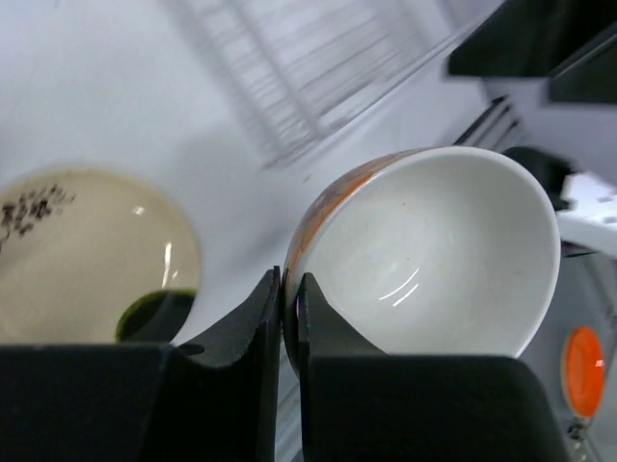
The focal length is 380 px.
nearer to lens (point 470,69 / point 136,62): Point 470,69.
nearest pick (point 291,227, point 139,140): Point 139,140.
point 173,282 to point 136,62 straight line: 0.187 m.
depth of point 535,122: 0.644 m.
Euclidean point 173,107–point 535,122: 0.607 m.
